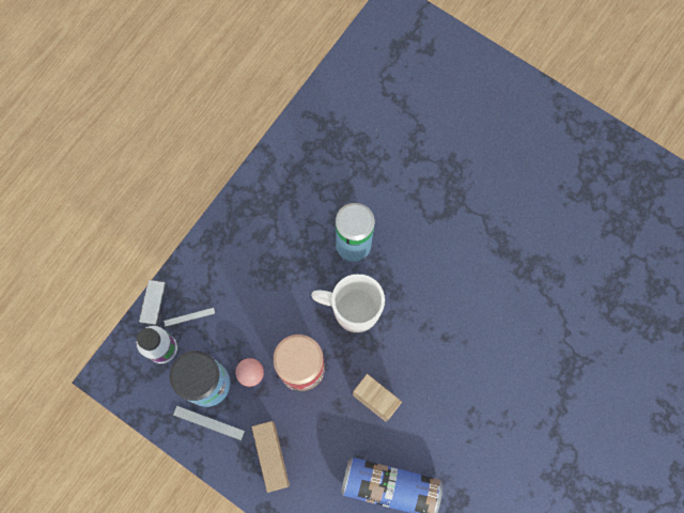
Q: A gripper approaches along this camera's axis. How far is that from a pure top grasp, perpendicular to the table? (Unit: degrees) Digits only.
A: 14
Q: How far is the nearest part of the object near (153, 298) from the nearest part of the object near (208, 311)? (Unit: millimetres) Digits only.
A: 5
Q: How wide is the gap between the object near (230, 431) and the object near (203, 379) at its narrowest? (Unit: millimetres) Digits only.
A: 12
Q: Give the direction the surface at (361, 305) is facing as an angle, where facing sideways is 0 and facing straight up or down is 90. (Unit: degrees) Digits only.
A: 90
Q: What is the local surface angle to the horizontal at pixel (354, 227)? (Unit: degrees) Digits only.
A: 0
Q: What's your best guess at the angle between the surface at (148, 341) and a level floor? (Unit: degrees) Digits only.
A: 0
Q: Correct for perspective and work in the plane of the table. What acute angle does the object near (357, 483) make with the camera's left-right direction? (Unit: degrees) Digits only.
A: 14
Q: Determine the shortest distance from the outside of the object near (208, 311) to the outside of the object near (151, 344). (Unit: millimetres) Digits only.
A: 10
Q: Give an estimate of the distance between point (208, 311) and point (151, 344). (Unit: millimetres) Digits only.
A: 128
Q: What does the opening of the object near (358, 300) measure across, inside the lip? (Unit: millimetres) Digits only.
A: 66
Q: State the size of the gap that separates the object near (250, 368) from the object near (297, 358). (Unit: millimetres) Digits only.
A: 22
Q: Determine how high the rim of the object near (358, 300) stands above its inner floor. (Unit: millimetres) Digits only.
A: 79
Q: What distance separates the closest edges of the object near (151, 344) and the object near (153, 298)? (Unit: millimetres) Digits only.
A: 9
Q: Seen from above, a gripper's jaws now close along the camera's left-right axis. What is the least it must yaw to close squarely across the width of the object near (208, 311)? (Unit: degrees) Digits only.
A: 74
